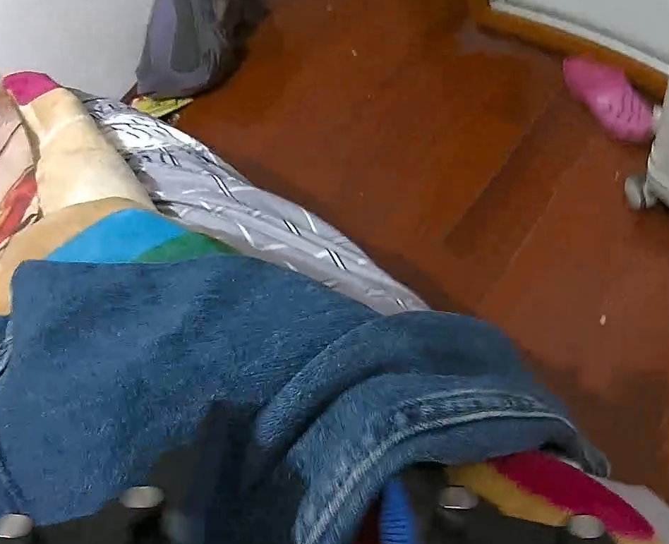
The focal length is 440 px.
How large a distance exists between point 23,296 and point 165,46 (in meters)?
1.188

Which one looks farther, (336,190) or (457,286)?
(336,190)

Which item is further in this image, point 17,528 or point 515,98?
point 515,98

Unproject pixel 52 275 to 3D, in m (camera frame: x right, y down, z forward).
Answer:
(-0.123, -0.001, 0.163)

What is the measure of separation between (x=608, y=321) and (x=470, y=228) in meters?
0.272

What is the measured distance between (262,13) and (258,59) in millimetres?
298

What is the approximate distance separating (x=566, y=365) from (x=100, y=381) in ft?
1.973

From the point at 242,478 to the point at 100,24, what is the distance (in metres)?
1.516

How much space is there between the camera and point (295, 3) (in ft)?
4.149

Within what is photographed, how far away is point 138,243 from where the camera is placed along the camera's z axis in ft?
0.677

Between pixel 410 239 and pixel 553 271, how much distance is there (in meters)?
0.248

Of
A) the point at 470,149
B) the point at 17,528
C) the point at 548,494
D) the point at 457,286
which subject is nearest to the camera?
the point at 17,528

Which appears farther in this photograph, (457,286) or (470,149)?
(470,149)

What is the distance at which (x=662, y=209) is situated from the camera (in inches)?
22.52

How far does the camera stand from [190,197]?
1.370 ft

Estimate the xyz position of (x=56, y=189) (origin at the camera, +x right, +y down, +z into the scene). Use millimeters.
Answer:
(-289, -94, 387)

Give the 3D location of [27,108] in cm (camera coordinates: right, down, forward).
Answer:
(-44.9, -26.0, 50.2)

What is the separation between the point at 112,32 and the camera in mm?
1154

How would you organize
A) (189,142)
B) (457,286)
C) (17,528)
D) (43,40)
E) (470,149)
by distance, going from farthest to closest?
(43,40), (470,149), (457,286), (189,142), (17,528)

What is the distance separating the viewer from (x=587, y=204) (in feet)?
2.075

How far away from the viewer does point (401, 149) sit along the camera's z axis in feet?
2.717

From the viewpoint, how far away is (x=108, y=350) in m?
0.133

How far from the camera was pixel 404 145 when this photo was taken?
2.725 feet
